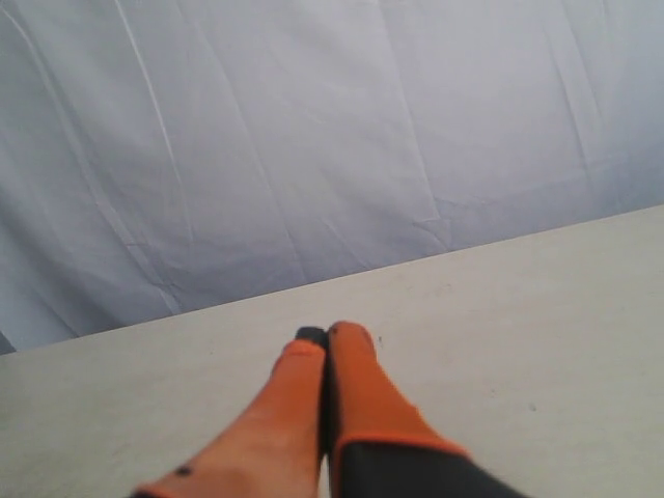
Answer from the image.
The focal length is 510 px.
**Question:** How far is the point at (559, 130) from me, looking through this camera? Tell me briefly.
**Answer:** The distance between the lens and the point at (559, 130) is 759 mm.

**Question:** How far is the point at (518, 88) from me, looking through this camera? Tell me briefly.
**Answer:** The distance between the lens and the point at (518, 88) is 742 mm.

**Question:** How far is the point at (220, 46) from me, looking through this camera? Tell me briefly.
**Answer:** The distance between the lens and the point at (220, 46) is 739 mm.

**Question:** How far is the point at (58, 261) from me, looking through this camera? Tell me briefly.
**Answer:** The distance between the lens and the point at (58, 261) is 883 mm.

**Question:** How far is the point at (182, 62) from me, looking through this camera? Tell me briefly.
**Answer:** The distance between the lens and the point at (182, 62) is 751 mm.

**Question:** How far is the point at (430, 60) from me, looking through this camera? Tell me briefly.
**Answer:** The distance between the lens and the point at (430, 60) is 733 mm.

